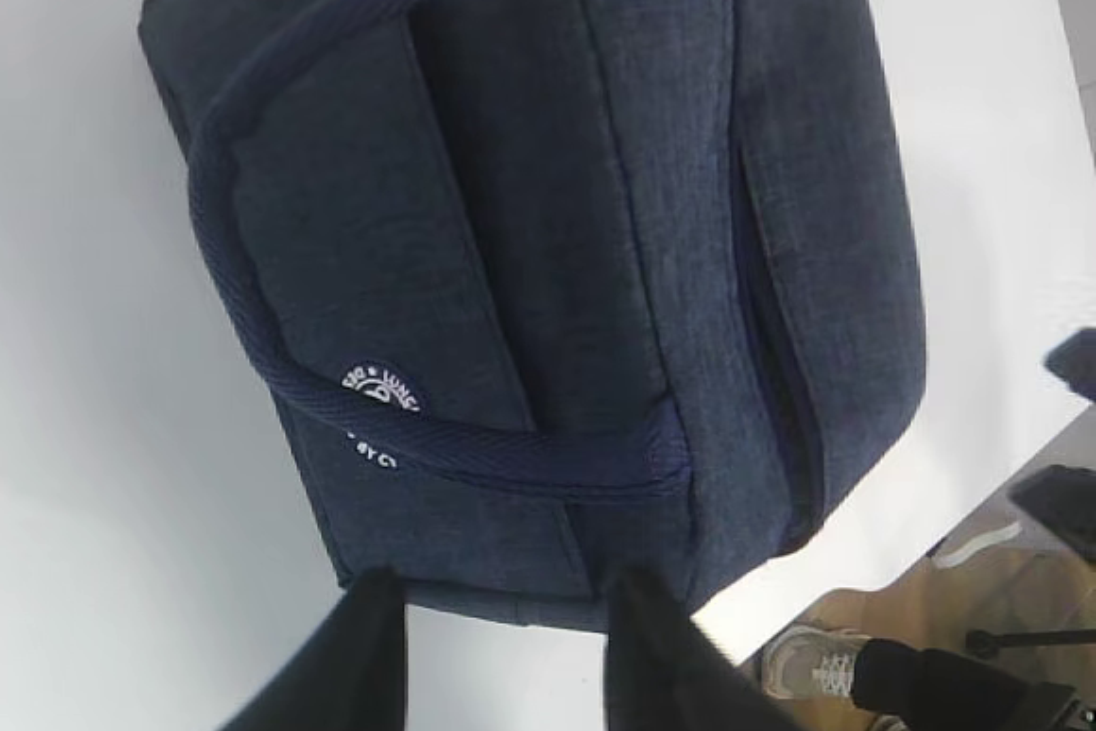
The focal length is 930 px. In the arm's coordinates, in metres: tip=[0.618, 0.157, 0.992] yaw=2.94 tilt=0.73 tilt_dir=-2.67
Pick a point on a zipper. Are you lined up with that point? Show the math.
Zipper: at (775, 356)
Where the gripper would land if lowered vertically: (108, 519)
Gap right in the picture ≈ 0.113 m
Gap up in the picture ≈ 0.048 m
Picture right, in the arm's axes = (cos(yaw), sin(yaw)) = (cos(2.94), sin(2.94)) = (-0.980, 0.200)
Picture up, in the arm's axes = (-sin(yaw), cos(yaw)) = (-0.200, -0.980)
Move = gap right × picture right + gap up × picture up = 0.113 × (-0.980, 0.200) + 0.048 × (-0.200, -0.980) = (-0.120, -0.024) m
New position = tip + move = (0.618, 0.157) + (-0.120, -0.024) = (0.498, 0.133) m
Length of the move = √((-0.120)² + (-0.024)²) = 0.122 m
Lined up (within 0.02 m)? 0.122 ≥ 0.02, so no
